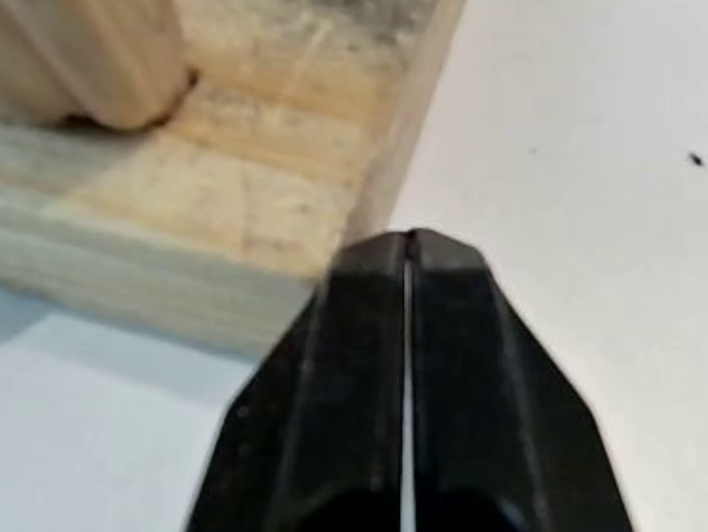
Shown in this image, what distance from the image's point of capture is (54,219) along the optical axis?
9.3 centimetres

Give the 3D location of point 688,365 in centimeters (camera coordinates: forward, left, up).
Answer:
(10.5, -6.2, -1.9)

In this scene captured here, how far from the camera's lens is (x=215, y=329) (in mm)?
107

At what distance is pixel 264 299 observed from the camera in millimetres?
93

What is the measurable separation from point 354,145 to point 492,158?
0.047 m

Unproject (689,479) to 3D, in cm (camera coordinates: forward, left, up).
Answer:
(9.6, -5.6, -3.6)

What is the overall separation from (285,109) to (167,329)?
0.048m

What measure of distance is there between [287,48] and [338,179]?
0.035 meters

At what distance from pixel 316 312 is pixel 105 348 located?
6.1cm

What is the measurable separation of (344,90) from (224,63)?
24 millimetres

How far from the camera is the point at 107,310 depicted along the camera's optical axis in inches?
4.53

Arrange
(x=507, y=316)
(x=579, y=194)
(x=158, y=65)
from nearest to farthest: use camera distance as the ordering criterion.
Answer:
(x=507, y=316)
(x=158, y=65)
(x=579, y=194)

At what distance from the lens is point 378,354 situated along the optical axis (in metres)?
0.065

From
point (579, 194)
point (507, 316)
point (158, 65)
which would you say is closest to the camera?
point (507, 316)

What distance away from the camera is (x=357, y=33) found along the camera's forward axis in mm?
115

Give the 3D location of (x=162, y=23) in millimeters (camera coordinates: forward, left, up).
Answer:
(91, 30, 38)

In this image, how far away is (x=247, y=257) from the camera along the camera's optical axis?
88mm

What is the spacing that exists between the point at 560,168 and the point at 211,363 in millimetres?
87

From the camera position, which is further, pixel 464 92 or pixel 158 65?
pixel 464 92

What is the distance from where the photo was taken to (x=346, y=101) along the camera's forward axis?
0.104 metres

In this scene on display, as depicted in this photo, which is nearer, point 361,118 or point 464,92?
point 361,118

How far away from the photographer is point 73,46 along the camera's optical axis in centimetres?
8.1

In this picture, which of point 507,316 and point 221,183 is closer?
point 507,316
